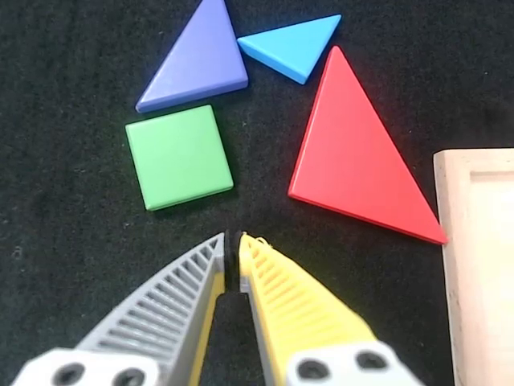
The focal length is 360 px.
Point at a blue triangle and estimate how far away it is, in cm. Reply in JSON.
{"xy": [291, 45], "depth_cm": 16.8}
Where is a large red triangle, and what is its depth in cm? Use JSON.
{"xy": [357, 157], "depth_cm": 16.3}
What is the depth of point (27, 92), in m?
0.174
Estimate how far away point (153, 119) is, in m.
0.159
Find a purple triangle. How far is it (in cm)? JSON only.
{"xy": [198, 60], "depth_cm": 16.3}
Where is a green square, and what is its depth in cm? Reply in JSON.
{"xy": [178, 157], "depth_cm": 15.7}
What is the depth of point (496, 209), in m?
0.164
